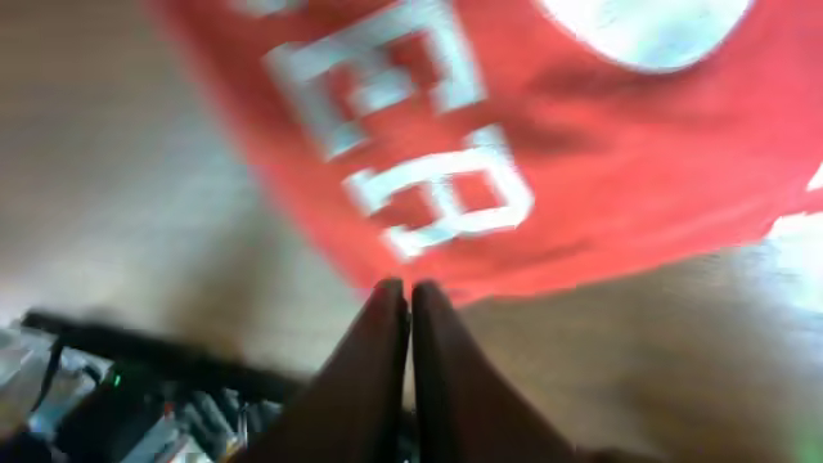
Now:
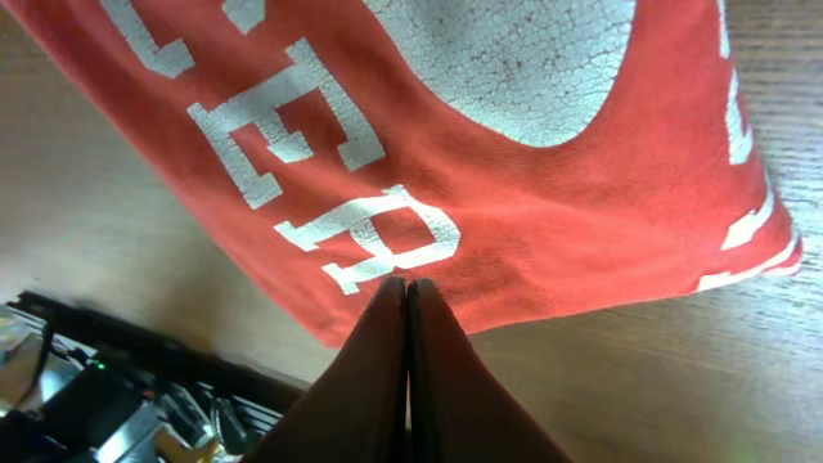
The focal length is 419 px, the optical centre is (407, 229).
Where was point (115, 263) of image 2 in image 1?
[137, 264]
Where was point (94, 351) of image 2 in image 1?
[110, 364]
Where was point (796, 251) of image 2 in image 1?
out of view
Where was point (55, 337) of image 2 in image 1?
[66, 353]
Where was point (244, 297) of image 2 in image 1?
[282, 288]
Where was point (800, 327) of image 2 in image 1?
out of view
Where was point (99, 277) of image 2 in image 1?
[117, 283]
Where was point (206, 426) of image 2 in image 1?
[229, 438]
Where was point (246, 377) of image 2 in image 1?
[274, 381]
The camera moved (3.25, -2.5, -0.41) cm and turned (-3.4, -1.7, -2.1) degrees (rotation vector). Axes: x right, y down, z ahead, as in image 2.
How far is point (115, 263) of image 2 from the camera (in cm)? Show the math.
Same point in image 1: (137, 264)
Lens distortion: small
With the camera's turn undone = (137, 264) rotated by (3.4, 1.7, 2.1) degrees = (154, 229)
Parallax in x = 154 − 115 = 39 px
Pixels from centre = 154 − 407 = -253 px
Depth = (focal length × move right − pixels from centre × move ahead) ÷ parallax = (419 × 3.25 − (-253) × (-0.41)) ÷ 39 = (1361.75 − 103.73) ÷ 39 = 1258.02 ÷ 39 = 32.3 cm
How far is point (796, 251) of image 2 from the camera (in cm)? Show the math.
Same point in image 1: out of view, so can't triangulate
Depth ≈ 10.5 cm
